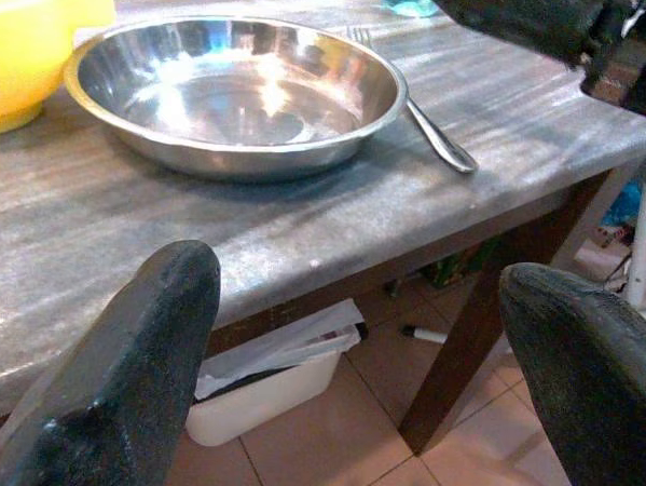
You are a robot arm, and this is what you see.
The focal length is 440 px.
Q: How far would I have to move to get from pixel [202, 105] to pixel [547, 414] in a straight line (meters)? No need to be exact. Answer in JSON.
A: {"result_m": 0.23}
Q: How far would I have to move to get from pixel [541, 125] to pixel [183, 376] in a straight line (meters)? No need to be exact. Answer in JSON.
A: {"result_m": 0.28}
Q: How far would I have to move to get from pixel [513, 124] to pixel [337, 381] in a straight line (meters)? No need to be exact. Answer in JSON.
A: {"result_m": 0.77}
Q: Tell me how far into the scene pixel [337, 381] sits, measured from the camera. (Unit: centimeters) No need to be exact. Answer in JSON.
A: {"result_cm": 94}
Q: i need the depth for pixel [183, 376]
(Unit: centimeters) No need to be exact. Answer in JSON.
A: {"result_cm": 8}
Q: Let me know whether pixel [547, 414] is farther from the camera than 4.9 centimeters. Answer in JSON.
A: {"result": true}
